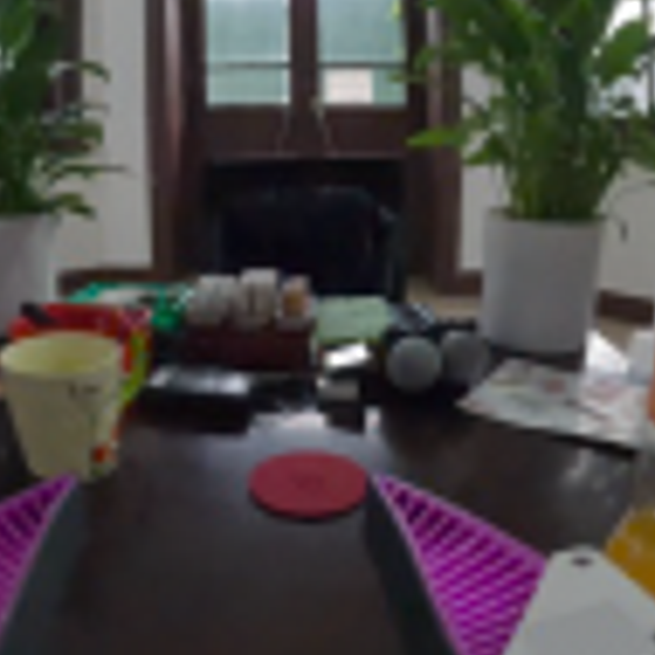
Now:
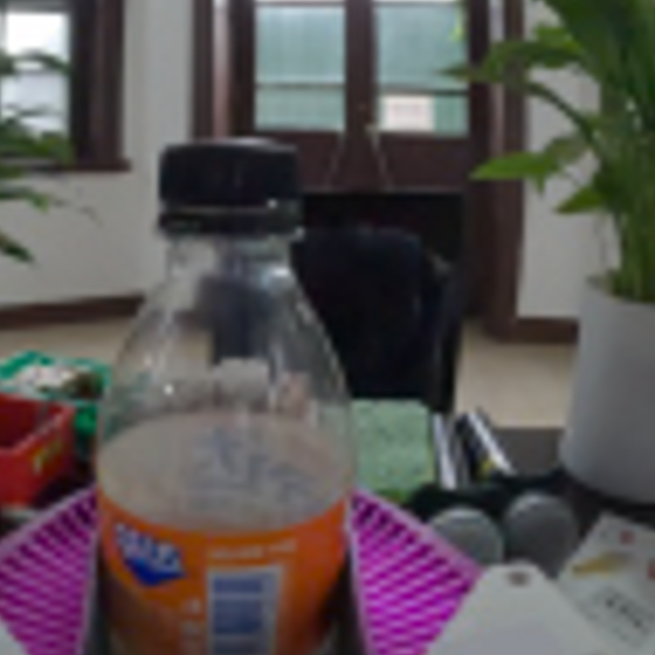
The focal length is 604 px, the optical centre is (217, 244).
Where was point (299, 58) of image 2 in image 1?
[246, 39]
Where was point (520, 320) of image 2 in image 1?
[460, 274]
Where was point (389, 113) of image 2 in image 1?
[332, 88]
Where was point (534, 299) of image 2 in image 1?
[471, 255]
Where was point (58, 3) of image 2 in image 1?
out of view
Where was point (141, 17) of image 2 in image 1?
[96, 5]
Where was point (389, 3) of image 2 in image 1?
out of view
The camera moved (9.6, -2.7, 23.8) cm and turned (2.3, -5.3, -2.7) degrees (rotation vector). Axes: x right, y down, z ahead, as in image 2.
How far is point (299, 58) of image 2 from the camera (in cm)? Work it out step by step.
Same point in image 1: (246, 39)
Lens distortion: too large to triangulate
Depth ≈ 356.2 cm
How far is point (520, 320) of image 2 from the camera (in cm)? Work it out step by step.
Same point in image 1: (460, 274)
Lens distortion: too large to triangulate
Depth ≈ 314.7 cm
